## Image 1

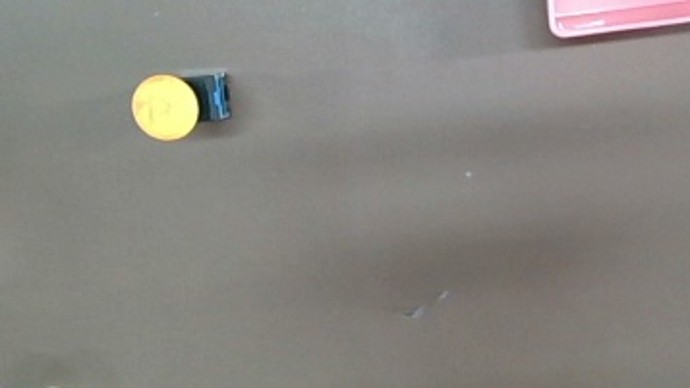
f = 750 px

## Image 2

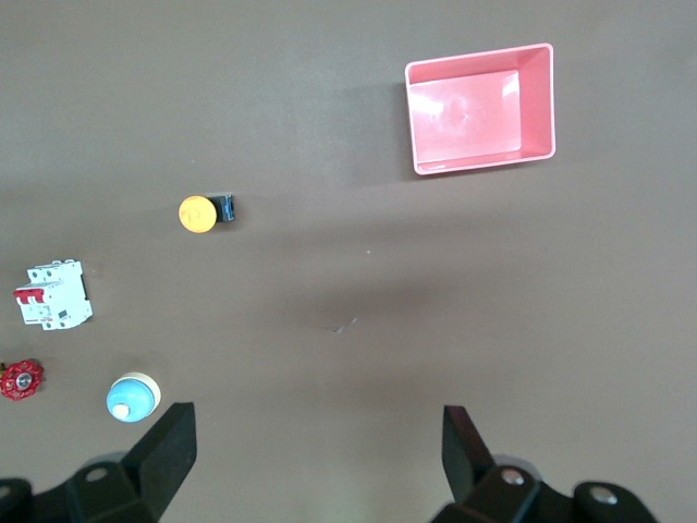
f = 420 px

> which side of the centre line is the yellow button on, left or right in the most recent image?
left
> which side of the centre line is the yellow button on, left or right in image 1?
left
